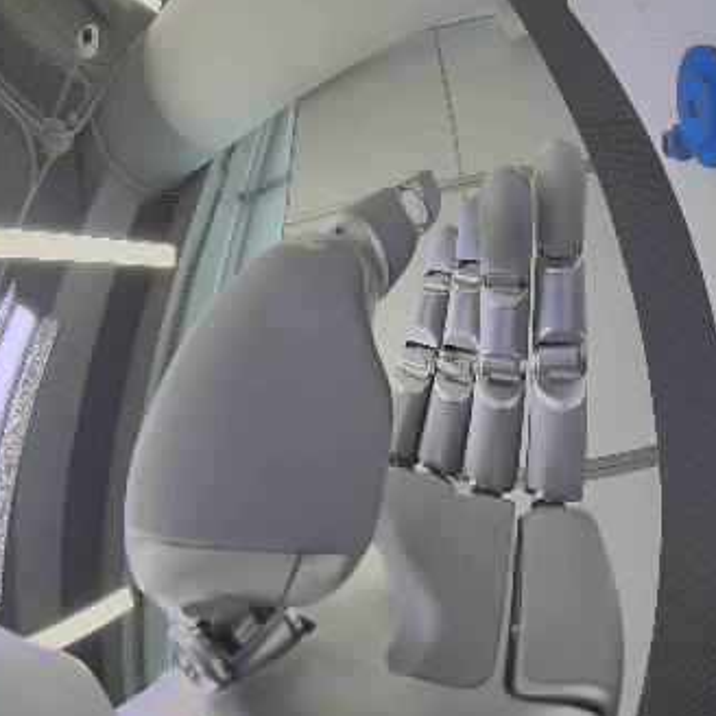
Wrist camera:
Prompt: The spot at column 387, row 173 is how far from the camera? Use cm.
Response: Roughly 115.5 cm.

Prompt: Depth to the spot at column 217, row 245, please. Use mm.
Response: Looks like 1665 mm.

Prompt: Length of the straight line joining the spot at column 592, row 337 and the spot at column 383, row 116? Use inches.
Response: About 47.1 in.

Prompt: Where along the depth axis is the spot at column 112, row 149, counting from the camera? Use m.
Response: It's 1.175 m away.

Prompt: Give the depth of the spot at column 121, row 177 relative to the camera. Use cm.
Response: Roughly 130.3 cm from the viewpoint.

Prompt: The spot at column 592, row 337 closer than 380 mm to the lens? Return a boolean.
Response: false

